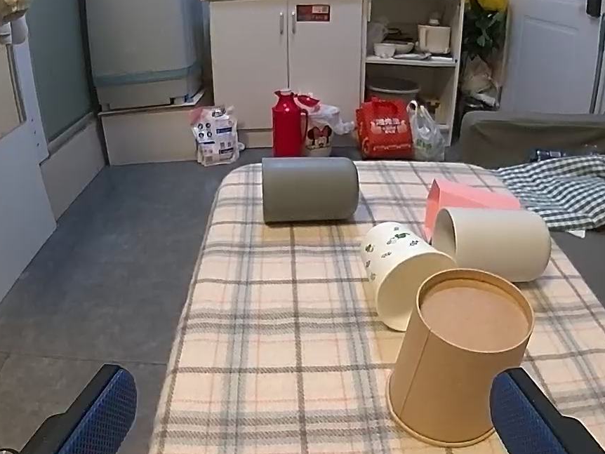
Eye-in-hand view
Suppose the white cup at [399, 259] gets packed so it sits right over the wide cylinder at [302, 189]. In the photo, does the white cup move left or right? left
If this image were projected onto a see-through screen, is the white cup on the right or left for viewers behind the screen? left
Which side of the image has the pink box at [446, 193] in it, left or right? right
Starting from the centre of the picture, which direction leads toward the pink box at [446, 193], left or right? right
